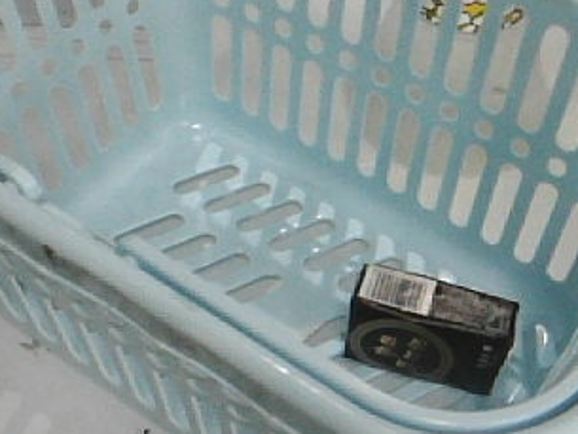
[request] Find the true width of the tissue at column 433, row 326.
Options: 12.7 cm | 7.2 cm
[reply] 7.2 cm
